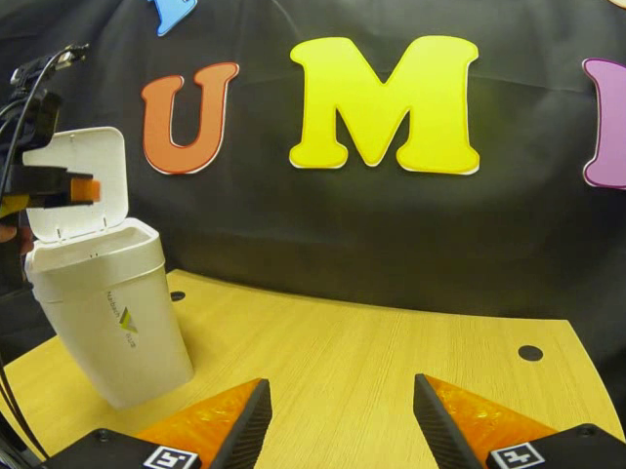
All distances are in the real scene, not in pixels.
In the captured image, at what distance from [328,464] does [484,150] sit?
598 mm

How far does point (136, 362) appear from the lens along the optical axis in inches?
14.92

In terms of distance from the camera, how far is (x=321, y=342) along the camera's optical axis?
1.894ft

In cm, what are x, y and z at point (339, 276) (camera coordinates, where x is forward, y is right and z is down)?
(68.0, 5.8, 10.5)

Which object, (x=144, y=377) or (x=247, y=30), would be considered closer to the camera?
(x=144, y=377)

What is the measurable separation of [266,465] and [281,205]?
1.773ft

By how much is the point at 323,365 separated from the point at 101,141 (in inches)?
23.63

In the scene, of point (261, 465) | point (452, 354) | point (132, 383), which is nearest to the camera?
point (261, 465)

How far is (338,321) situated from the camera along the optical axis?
64.6cm

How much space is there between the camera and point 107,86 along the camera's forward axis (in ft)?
2.391

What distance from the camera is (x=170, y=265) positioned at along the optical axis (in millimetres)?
885

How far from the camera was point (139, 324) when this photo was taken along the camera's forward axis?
0.377m

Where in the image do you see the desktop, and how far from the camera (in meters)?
(361, 371), 0.490 meters

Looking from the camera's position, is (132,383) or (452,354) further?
(452,354)

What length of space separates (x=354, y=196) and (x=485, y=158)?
0.836ft

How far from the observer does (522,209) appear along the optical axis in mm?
464

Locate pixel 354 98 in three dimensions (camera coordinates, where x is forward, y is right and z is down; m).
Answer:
(0.513, 0.069, -0.280)

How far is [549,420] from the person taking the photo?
29.1 cm

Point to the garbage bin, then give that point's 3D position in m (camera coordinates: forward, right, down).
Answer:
[107, 313], at (0.338, -0.278, 0.115)
